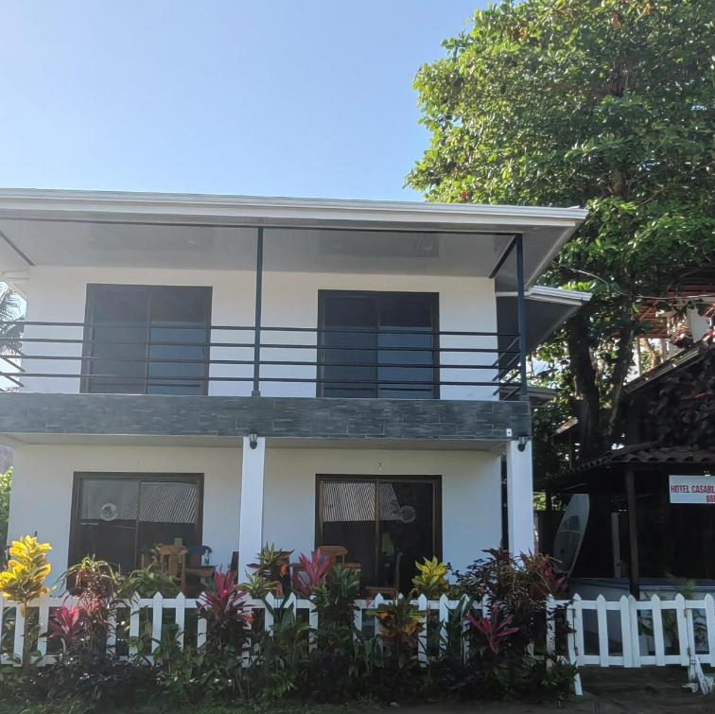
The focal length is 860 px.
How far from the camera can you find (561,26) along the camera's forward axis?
51.4ft

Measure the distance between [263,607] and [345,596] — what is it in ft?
2.82

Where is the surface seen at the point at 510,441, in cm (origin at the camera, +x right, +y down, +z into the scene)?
(178, 98, 1002)

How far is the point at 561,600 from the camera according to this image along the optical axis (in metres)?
8.75

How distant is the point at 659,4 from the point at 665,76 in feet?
4.04

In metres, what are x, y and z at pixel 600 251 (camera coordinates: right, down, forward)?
(4.03, -1.76, 14.23)

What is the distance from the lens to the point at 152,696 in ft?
26.2

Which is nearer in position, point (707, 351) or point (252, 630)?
point (252, 630)

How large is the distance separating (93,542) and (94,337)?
2777mm

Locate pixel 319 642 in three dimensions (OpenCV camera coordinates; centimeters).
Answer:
(-37, 274, 830)

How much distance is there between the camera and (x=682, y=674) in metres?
9.49

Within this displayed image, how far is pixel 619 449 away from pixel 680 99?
22.6ft

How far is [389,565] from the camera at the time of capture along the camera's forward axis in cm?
1165

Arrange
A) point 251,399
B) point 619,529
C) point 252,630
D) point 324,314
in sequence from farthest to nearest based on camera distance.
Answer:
point 619,529 → point 324,314 → point 251,399 → point 252,630

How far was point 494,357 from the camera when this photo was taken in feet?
40.2

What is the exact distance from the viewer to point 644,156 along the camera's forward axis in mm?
14513

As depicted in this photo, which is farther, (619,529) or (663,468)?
(619,529)

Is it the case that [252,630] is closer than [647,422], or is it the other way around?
[252,630]

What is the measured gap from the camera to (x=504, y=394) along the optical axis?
12396mm

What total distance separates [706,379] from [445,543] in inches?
174

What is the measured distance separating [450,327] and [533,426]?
646 cm

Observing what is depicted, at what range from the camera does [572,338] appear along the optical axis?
16.4 meters

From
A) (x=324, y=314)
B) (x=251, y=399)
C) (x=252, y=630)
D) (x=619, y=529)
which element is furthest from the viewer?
(x=619, y=529)
